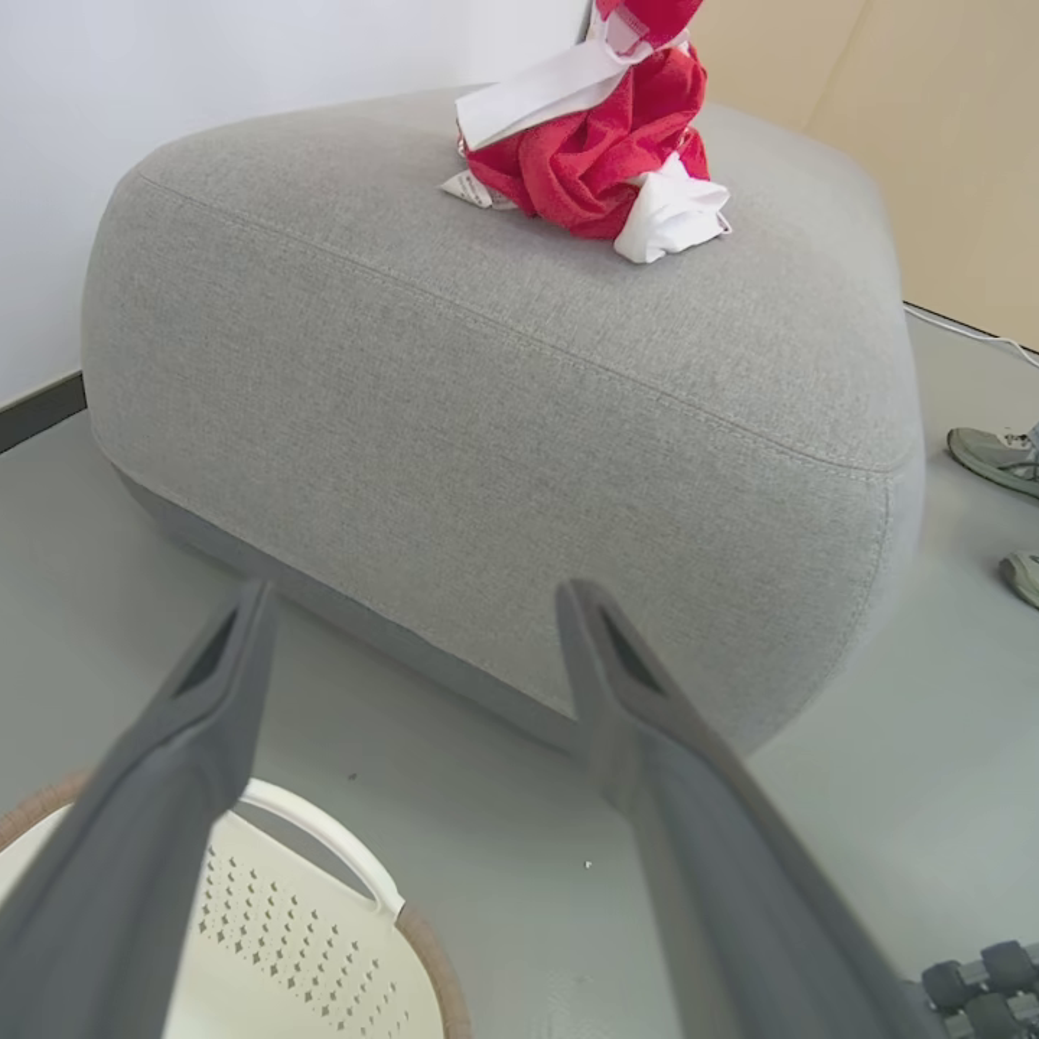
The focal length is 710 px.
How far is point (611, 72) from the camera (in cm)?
34.9
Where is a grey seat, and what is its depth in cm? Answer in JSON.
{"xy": [504, 375], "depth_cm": 36.3}
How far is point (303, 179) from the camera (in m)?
0.41
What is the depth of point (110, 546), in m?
0.61
